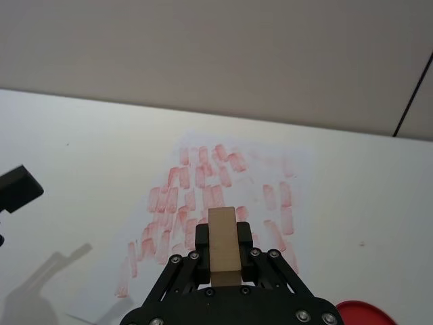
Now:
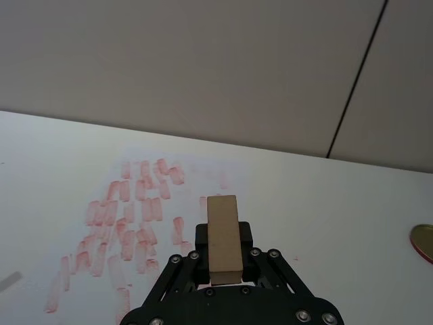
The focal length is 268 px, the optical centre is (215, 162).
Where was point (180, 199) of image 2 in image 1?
[242, 187]
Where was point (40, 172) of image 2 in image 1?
[103, 159]
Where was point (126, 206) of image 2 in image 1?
[187, 194]
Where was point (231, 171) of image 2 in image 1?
[296, 157]
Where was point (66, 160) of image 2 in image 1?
[127, 147]
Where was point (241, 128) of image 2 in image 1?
[305, 110]
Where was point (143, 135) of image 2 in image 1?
[199, 120]
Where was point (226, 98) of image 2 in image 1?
[290, 77]
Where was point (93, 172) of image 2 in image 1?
[153, 159]
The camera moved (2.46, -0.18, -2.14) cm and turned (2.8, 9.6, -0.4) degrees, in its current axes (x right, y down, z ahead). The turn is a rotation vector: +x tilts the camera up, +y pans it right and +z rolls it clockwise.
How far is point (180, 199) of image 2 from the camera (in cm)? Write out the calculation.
In image 1: (242, 187)
Lens distortion: small
Corrected for the turn = (242, 187) rotated by (-2.8, -9.6, 0.4) degrees = (197, 200)
Disparity in x = 197 − 180 = 17 px
Pixels from centre = 197 − 215 = -18 px
Depth = (focal length × move right − pixels from centre × move ahead) ÷ disparity = (268 × 2.46 − (-18) × (-2.14)) ÷ 17 = (659.28 − 38.52) ÷ 17 = 620.76 ÷ 17 = 36.5 cm
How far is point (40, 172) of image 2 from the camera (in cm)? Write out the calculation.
In image 1: (103, 159)
Lens distortion: small
Corrected for the turn = (103, 159) rotated by (-2.8, -9.6, 0.4) degrees = (46, 171)
Disparity in x = 46 − 40 = 6 px, too small to triangulate
Depth by eye ≈ 38.8 cm
